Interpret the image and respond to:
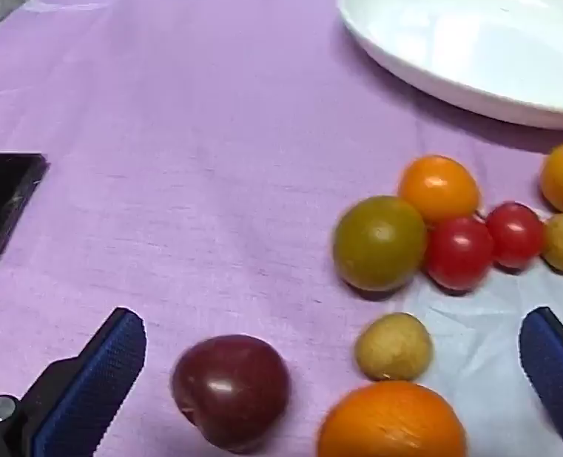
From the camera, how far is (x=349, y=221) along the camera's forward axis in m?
0.174

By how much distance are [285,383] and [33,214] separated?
0.166 m

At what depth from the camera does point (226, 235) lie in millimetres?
209

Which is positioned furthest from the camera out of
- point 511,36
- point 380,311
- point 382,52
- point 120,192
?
point 511,36

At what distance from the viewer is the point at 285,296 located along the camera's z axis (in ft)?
0.615

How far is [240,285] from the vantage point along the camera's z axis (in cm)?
19.2

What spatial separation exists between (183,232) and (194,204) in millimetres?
17

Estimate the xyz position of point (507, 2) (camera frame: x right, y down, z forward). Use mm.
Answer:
(213, -214, 354)

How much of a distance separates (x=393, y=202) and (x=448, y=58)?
0.179 m

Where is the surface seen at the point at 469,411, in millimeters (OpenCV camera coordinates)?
(68, 70, 149)

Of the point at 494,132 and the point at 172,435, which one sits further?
the point at 494,132

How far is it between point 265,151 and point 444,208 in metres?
0.102

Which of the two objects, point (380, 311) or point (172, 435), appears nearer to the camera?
point (172, 435)

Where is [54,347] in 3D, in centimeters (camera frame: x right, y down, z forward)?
(-9.8, 5.3, 17.4)

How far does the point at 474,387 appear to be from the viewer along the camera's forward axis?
155 millimetres

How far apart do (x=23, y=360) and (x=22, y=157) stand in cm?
13.0

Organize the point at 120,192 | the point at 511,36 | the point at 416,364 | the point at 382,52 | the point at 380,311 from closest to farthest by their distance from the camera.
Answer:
the point at 416,364, the point at 380,311, the point at 120,192, the point at 382,52, the point at 511,36

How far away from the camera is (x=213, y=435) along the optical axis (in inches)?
5.21

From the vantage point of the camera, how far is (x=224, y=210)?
0.715 feet

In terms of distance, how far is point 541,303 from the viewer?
6.93 inches

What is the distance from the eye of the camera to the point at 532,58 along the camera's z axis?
29.8 centimetres

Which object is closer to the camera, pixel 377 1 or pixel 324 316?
pixel 324 316
